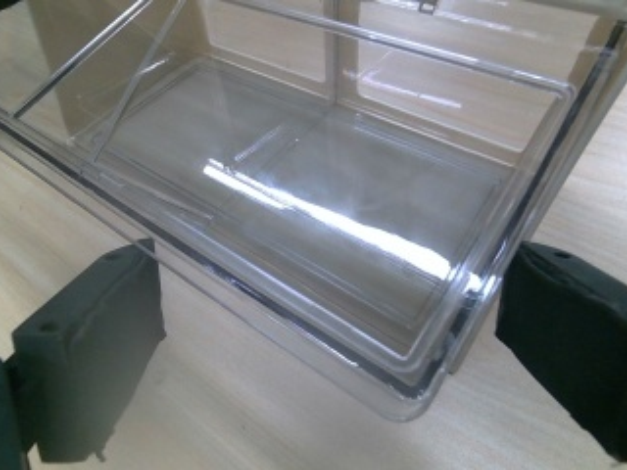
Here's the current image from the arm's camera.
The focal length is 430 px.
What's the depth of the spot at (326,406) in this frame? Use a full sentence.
The camera is separated from the spot at (326,406) by 16.9 cm.
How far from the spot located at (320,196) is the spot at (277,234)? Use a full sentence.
The segment joining the spot at (277,234) and the spot located at (320,196) has a length of 3.3 cm.
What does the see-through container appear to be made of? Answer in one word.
Plastic
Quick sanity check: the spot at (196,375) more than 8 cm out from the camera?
yes
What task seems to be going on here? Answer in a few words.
Possibly reaching toward a clear container
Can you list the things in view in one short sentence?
A clear, empty box-like container sits on a light wood-look surface, with two dark gripper fingers in front.
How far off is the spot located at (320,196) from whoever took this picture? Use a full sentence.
Seen from the camera, the spot located at (320,196) lies at a depth of 23.2 cm.
